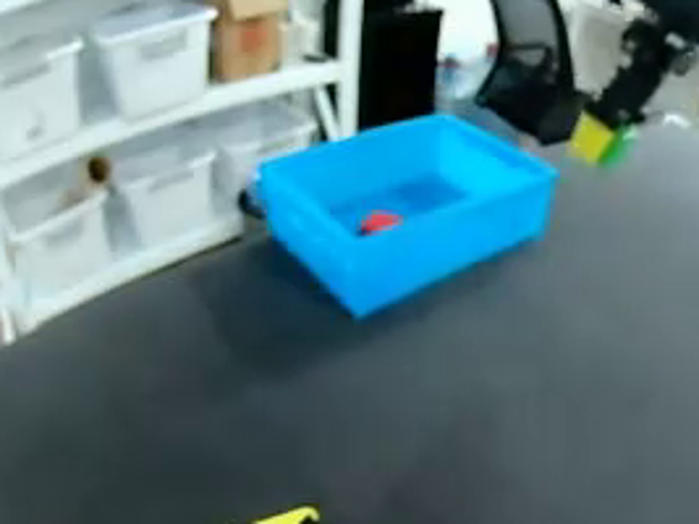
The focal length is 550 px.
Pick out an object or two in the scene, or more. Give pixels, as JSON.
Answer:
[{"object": "blue box", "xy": [399, 208]}]

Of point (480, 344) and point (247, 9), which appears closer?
point (480, 344)

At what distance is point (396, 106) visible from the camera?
193.1cm

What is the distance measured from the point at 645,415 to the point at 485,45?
2.449 metres

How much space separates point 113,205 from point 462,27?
168.8cm

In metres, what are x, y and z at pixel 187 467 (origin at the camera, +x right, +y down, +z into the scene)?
(-0.110, 0.124, 0.326)

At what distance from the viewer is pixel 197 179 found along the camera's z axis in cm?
155.0

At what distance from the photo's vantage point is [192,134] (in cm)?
166.1

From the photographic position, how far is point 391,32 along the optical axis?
1757 millimetres

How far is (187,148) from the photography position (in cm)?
158.6

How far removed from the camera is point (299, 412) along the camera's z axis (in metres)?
0.357

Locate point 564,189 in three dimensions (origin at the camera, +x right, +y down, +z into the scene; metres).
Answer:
(0.248, -0.088, 0.612)

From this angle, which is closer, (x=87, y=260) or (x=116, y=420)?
(x=116, y=420)

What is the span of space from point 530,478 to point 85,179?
1.368m

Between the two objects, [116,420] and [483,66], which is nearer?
[116,420]

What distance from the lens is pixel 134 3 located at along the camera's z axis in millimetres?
1556

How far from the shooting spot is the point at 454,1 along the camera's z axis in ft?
7.382

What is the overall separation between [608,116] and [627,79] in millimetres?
26
